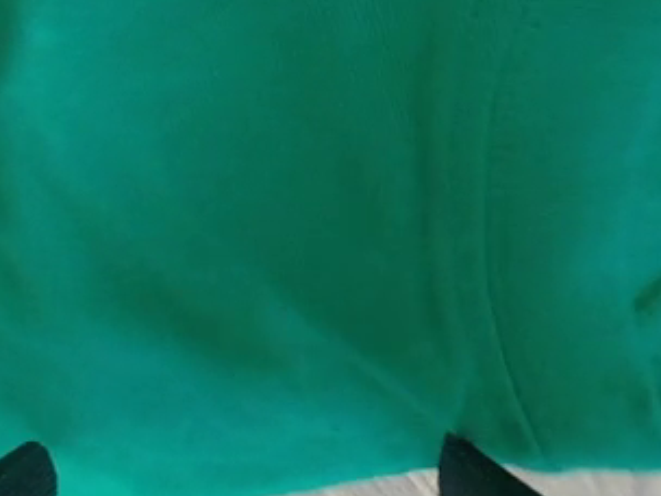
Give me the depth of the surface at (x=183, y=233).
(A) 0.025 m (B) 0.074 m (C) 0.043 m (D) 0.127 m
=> (D)
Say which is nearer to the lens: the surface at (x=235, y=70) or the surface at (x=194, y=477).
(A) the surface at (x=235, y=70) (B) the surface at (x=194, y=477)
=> (A)
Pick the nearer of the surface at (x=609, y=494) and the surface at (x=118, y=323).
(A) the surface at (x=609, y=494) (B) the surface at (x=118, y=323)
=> (B)
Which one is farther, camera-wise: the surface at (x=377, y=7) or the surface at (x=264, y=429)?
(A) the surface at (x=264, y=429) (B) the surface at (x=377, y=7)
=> (A)
